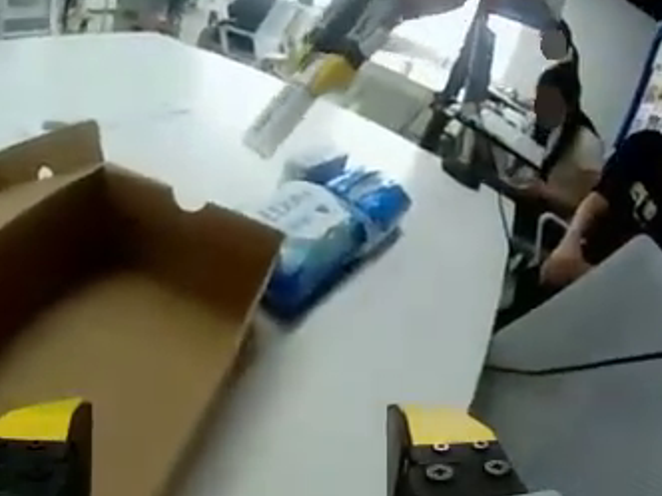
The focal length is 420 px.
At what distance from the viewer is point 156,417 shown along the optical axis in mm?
233

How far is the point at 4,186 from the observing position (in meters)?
0.30

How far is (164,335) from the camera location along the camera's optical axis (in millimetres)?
287

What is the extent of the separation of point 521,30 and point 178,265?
486.5cm

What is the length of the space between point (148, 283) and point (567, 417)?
1.185 ft

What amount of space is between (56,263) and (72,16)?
4.16m

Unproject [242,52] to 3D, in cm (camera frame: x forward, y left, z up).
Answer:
(318.9, 67.7, 162.3)

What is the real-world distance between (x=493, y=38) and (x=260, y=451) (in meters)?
1.31

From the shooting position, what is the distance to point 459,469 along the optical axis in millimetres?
82

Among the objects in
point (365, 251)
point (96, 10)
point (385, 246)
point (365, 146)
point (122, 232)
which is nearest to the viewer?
point (122, 232)

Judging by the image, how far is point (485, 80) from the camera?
3.688 feet

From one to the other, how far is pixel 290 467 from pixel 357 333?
0.15 metres

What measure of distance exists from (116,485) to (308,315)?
0.22 meters

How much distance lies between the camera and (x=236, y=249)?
30.3cm

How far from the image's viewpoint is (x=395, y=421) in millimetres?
115

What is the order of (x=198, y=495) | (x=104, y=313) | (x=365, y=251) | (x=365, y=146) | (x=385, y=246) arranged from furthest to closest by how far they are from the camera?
(x=365, y=146)
(x=385, y=246)
(x=365, y=251)
(x=104, y=313)
(x=198, y=495)

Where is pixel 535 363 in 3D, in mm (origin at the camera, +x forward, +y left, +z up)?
(367, -204, -110)

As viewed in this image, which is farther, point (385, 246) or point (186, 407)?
point (385, 246)

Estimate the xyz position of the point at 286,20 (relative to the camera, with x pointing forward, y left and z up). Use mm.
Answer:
(3371, 313, 2015)

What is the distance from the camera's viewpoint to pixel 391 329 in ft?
1.31

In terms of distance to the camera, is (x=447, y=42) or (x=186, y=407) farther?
(x=447, y=42)

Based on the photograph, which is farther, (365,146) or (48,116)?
(365,146)

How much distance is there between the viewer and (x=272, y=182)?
21.87 inches
